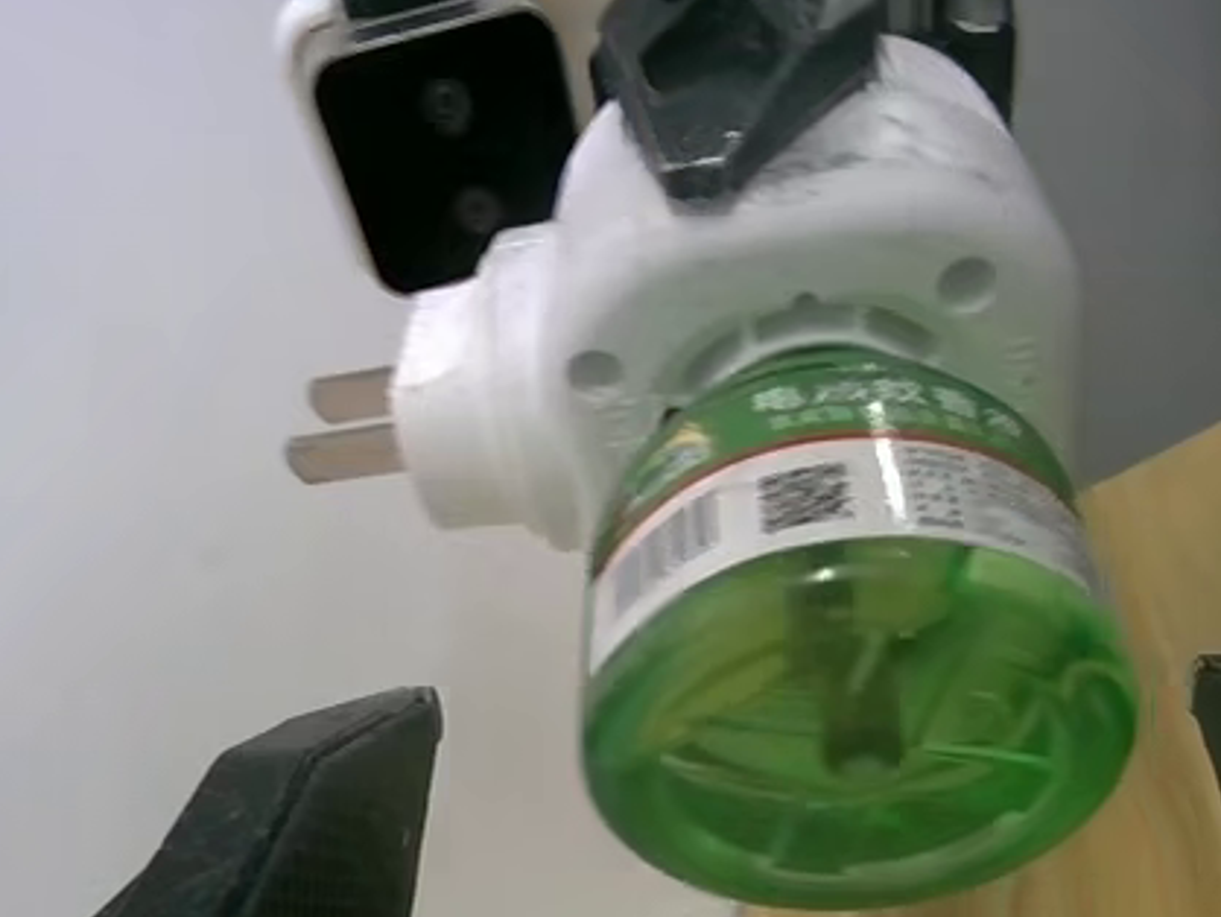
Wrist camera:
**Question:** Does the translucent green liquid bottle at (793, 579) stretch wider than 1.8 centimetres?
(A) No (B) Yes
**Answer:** B

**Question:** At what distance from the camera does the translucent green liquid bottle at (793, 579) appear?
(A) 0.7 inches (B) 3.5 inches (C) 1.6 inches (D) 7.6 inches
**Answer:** B

